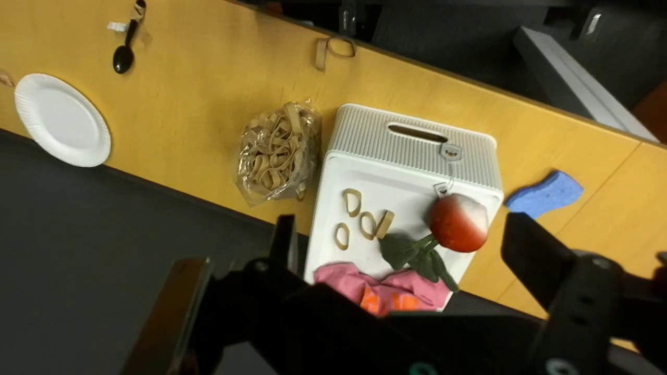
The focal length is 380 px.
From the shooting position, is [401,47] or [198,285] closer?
[198,285]

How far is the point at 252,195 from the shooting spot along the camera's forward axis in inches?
25.42

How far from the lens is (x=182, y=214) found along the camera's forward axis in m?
0.898

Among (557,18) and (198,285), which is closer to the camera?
(198,285)

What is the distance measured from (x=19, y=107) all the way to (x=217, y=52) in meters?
0.536

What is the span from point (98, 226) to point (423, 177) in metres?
0.708

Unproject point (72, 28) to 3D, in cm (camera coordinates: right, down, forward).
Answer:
(-50.1, -30.8, 73.3)

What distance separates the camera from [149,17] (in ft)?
2.242

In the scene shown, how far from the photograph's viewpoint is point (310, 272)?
2.296 ft

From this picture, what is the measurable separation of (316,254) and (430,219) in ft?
0.733

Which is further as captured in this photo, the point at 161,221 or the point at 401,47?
the point at 401,47

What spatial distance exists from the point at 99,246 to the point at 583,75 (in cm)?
112.0

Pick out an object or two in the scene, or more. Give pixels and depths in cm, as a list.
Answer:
- red-and-white toy vegetable (458,224): 51.6 cm

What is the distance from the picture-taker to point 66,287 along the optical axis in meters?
0.718

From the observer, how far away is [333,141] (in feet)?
1.973

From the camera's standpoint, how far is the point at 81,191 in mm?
891

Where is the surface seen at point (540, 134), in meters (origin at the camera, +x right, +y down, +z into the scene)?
(0.341, -0.090, 0.634)

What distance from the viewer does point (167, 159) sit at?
0.866 m
